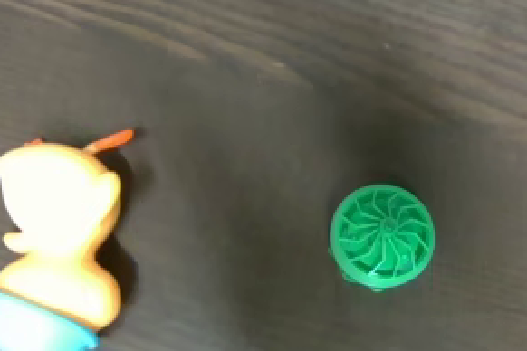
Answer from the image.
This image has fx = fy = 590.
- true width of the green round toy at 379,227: 5.0 cm
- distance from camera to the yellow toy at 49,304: 25.1 cm
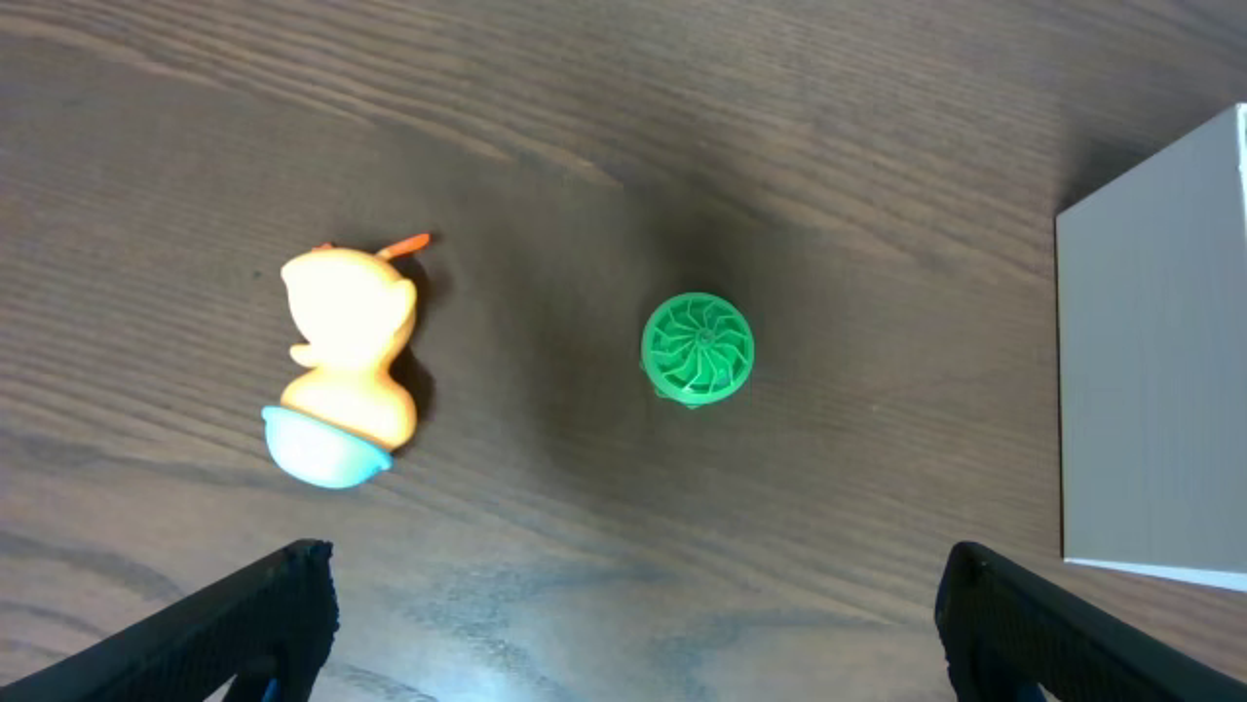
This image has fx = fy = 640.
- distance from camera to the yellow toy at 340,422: 25.1 cm
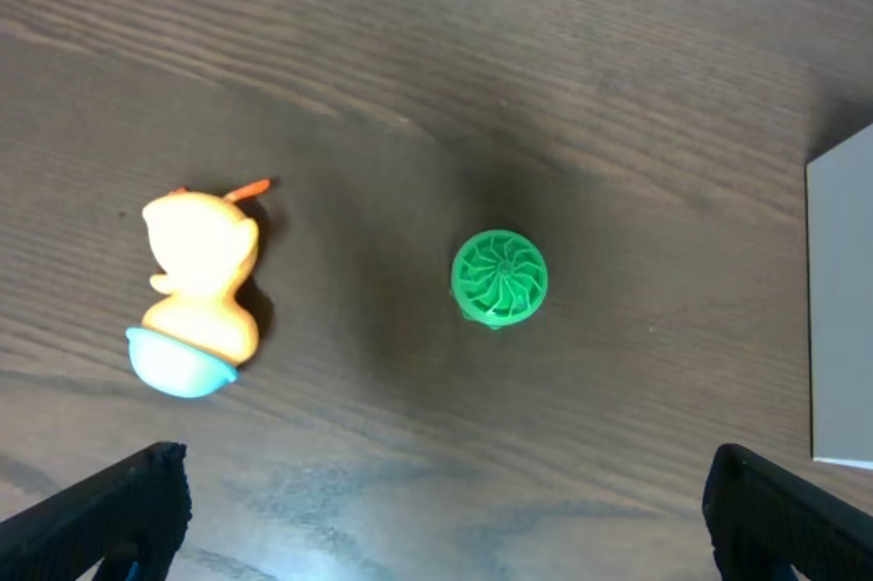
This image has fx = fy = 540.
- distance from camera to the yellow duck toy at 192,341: 25.1 cm
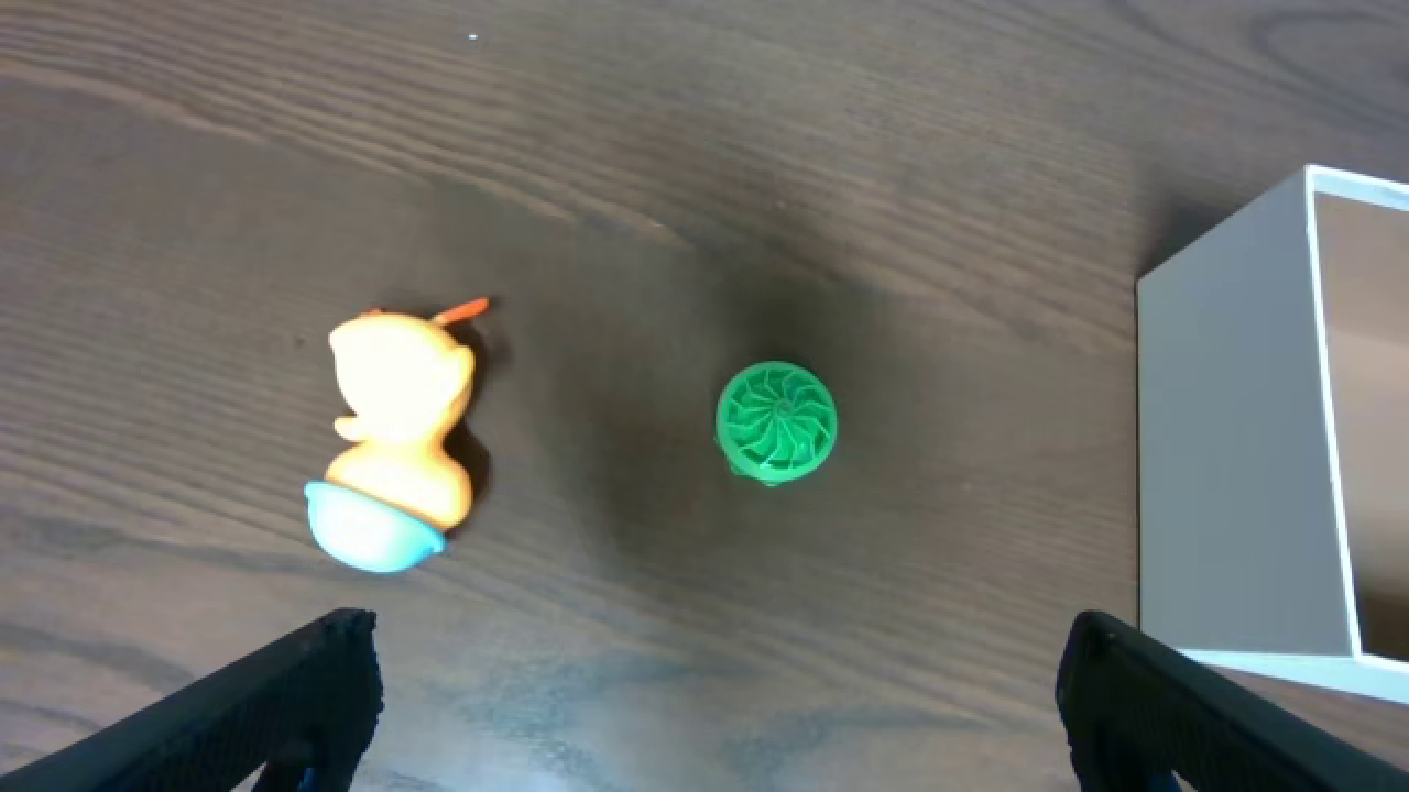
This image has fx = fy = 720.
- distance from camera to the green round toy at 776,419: 29.9 cm
